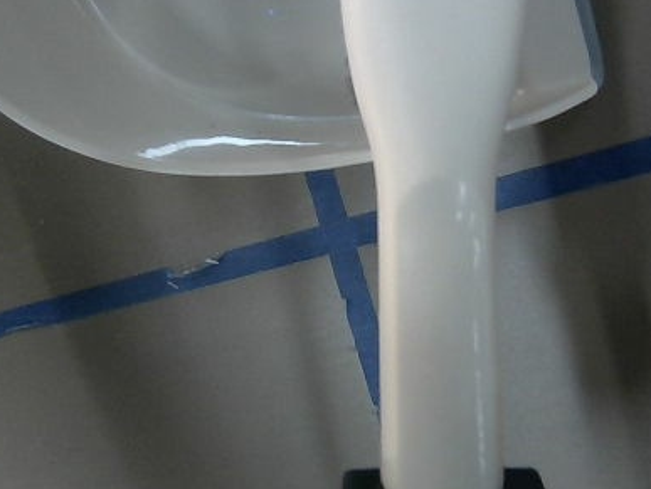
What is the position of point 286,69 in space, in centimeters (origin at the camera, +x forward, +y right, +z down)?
(24.0, -1.2, -5.4)

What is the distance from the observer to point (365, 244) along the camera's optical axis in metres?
0.245

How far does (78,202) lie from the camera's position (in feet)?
0.920

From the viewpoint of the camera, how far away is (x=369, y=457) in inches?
10.26

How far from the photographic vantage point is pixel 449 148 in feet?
0.506

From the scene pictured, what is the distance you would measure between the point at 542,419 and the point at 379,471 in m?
0.096

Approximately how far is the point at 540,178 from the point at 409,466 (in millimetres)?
104

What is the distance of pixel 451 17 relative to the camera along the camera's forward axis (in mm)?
154

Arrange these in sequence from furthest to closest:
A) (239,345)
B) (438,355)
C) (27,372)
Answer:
(27,372)
(239,345)
(438,355)

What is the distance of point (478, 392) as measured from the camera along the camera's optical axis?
0.150m

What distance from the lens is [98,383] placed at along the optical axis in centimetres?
29.5

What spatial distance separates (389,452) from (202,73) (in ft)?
0.479

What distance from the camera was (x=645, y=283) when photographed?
0.216m

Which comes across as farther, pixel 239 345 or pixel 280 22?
pixel 239 345

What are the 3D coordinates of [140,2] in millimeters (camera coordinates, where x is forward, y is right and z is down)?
(253, -59, -78)

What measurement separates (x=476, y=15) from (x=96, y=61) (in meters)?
0.144

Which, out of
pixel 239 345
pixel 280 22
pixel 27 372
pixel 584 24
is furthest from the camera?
pixel 27 372

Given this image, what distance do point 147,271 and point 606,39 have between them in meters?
0.169

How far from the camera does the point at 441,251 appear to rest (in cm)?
15.2

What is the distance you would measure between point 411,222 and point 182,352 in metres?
0.148

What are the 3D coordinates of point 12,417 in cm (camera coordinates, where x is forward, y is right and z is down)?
(31.4, -12.1, 6.7)

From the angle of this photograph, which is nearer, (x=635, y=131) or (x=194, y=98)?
(x=635, y=131)

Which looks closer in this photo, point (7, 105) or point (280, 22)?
point (7, 105)
